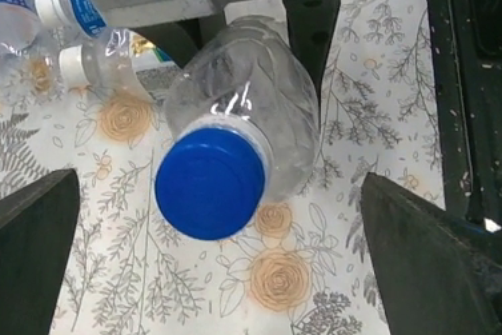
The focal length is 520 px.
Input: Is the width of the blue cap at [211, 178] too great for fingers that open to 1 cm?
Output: Yep
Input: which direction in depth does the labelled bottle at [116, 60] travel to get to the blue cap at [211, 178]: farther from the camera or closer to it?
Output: Closer
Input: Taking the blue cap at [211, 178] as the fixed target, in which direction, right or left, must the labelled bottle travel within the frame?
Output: Right
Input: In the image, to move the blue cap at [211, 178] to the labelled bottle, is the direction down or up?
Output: Up
